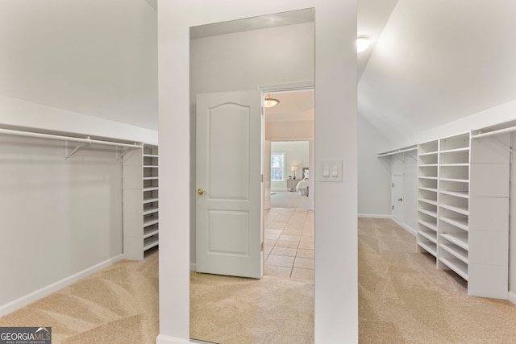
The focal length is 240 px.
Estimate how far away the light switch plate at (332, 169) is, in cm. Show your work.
Opposite edges: (319, 171), (342, 171)
Actual span ≈ 12.1 cm
Span in pixels = 342 − 319 = 23 px
Depth = focal length × actual span ÷ span in pixels = 240 × 12.1 ÷ 23 = 126.3 cm
